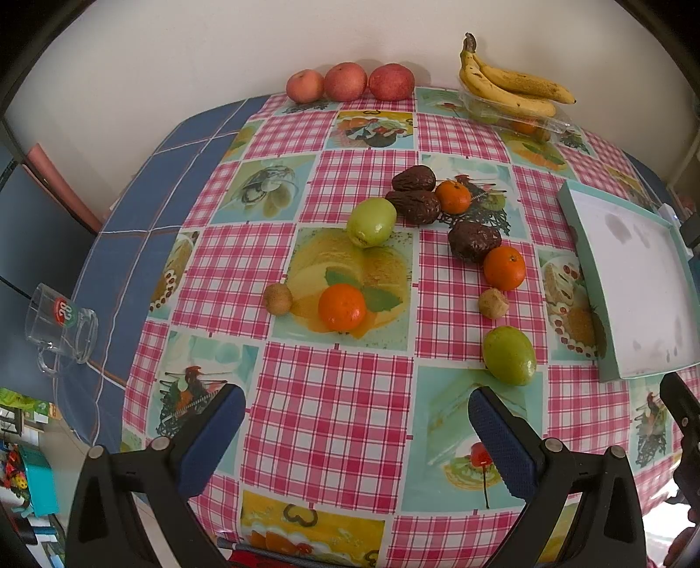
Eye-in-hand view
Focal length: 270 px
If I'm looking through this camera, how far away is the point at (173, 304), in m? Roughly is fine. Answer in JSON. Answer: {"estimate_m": 0.25}
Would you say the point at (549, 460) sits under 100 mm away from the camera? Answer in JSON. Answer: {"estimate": true}
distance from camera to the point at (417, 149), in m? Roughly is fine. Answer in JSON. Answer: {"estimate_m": 0.29}
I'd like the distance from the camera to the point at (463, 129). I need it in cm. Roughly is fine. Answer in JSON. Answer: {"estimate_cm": 30}
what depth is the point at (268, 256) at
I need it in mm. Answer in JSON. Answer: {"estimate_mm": 253}
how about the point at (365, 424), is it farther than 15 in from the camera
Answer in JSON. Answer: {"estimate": false}
